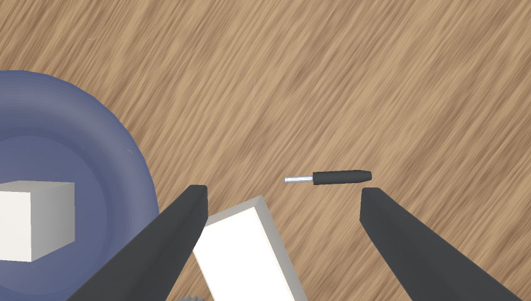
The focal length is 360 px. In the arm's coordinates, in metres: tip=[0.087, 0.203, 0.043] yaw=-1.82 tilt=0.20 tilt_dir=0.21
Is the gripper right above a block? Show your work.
Block: pixel (247, 256)
Where the gripper would land: (289, 182)
Gap right in the image ~ -0.021 m
Gap up in the image ~ -0.035 m
Image right, in the arm's axes = (cos(yaw), sin(yaw)) = (cos(-1.82), sin(-1.82)) = (-0.247, -0.969)
Image up, in the arm's axes = (-sin(yaw), cos(yaw)) = (0.969, -0.247)
Move = gap right * image right + gap up * image up = -0.021 * (-0.247, -0.969) + (-0.035) * (0.969, -0.247) = (-0.029, 0.029) m
Goal = tip + move = (0.087, 0.203) + (-0.029, 0.029) = (0.058, 0.232) m
Length of the move = sqrt((-0.029)**2 + 0.029**2) = 0.041 m
Lined up (within 0.02 m)? 0.041 >= 0.02, so no
